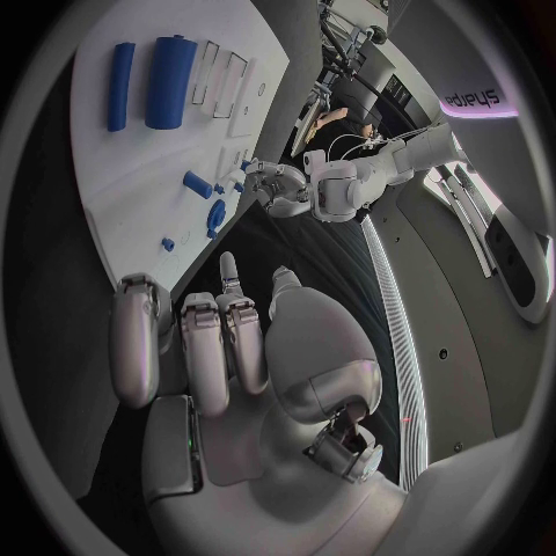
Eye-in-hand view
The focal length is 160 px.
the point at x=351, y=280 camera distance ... 156.3 centimeters
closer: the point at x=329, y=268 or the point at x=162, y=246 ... The point at x=162, y=246
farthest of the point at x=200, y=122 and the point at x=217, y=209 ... The point at x=217, y=209
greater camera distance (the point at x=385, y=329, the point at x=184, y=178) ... The point at x=385, y=329
